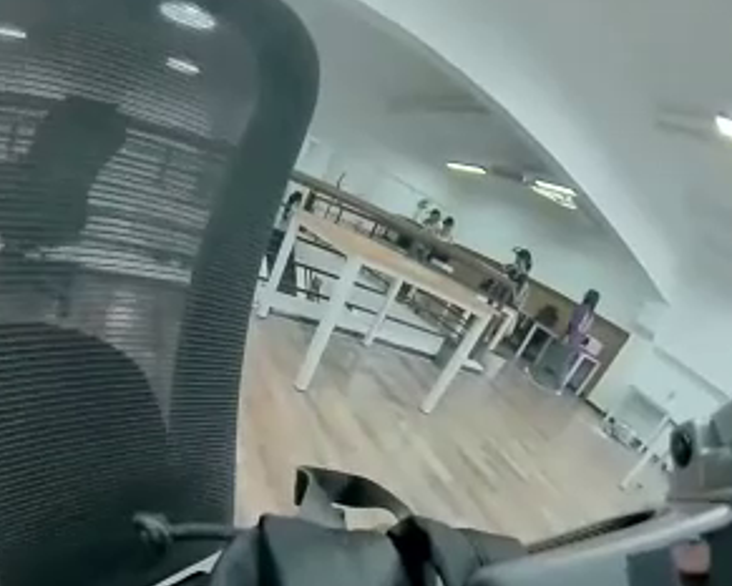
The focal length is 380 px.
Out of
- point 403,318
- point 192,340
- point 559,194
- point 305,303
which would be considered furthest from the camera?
point 559,194

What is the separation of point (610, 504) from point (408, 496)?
2.119 metres

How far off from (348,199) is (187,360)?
2.882 metres

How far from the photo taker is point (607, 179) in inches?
143.65

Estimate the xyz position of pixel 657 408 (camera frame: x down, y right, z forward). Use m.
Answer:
(1.300, 4.106, 4.521)

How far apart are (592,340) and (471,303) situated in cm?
420.4

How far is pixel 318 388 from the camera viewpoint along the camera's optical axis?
191.5 cm

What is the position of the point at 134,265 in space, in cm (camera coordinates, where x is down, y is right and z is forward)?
(-2.5, -14.2, 22.0)

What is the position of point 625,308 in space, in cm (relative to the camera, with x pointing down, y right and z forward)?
(0.7, 370.4, 511.1)

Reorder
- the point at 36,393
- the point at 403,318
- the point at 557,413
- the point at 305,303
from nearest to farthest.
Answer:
1. the point at 36,393
2. the point at 305,303
3. the point at 403,318
4. the point at 557,413

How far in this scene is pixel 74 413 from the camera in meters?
0.183

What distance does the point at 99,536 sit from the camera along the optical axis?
189mm

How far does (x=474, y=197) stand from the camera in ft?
17.818

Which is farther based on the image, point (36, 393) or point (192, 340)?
point (192, 340)

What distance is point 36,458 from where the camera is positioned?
0.522ft

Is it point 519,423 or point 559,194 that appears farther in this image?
point 559,194

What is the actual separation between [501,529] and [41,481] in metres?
1.815

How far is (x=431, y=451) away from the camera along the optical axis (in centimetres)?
184.5

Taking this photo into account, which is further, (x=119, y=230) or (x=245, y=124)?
(x=245, y=124)

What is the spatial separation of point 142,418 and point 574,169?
399.9cm

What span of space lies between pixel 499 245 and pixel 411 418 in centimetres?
381.3

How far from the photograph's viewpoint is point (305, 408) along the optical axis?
1.679 meters

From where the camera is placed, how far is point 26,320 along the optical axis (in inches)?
6.41
